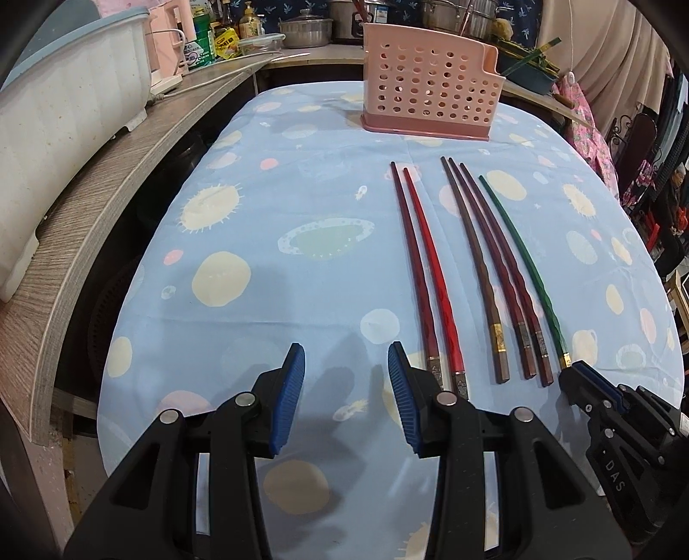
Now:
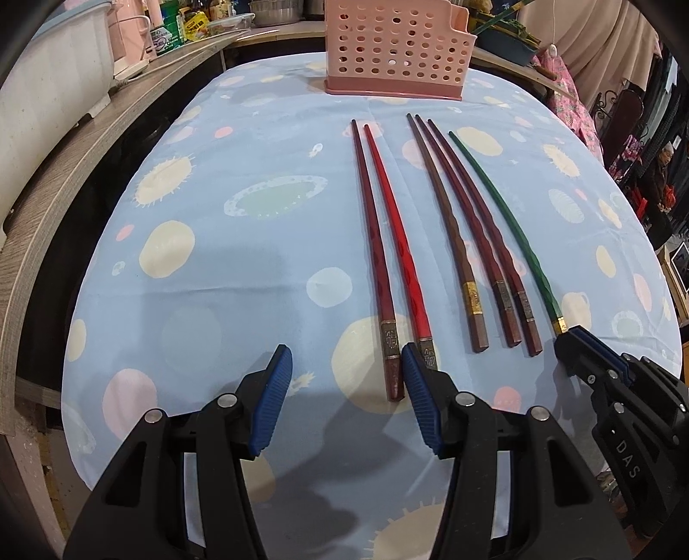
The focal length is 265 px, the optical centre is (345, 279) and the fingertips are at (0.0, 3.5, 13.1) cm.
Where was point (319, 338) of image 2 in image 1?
[372, 371]
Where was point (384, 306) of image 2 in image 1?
[430, 344]
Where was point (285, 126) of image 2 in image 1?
[330, 164]
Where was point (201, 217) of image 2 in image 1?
[254, 251]
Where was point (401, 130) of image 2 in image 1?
[437, 175]
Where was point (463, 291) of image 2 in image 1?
[491, 332]
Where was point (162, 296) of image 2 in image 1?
[218, 325]
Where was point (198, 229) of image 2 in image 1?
[253, 263]
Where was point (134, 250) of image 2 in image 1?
[185, 276]
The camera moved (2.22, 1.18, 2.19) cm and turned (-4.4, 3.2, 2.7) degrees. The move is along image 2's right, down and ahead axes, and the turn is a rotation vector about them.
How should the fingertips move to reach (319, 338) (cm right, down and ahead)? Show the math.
Match in image 1: (372, 371)
Lens distortion: small
Without the rotation = (372, 371) rotated by (4.4, -3.2, -2.7) degrees = (360, 347)
Disparity in x = 360 - 319 = 41 px
Pixels from centre = 360 - 345 = 15 px
Depth = (focal length * move right - pixels from centre * move ahead) / disparity = (265 * 2.22 - 15 * 2.19) / 41 = (588.3 - 32.85) / 41 = 555.45 / 41 = 13.5 cm
Right of the camera = (x - centre x) * depth / focal length = (319 - 345) * 13.5 / 265 = -1.3 cm
Down from the camera = (y - centre y) * depth / focal length = (338 - 279) * 13.5 / 265 = 3.0 cm
From the fingertips = (right, down, depth) - fingertips = (-1.3, 3.0, 13.5) - (0.0, 3.5, 13.1) = (-1.3, -0.5, 0.4) cm
Between the fingers? maybe
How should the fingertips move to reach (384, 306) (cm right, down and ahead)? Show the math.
Match in image 1: (430, 344)
Lens distortion: too large to triangulate
Depth by eye ≈ 13.6 cm
Right of the camera = (x - centre x) * depth / focal length = (384 - 345) * 13.6 / 265 = 2.0 cm
Down from the camera = (y - centre y) * depth / focal length = (306 - 279) * 13.6 / 265 = 1.4 cm
From the fingertips = (right, down, depth) - fingertips = (2.0, 1.4, 13.6) - (0.0, 3.5, 13.1) = (2.0, -2.1, 0.5) cm
Between the fingers? no
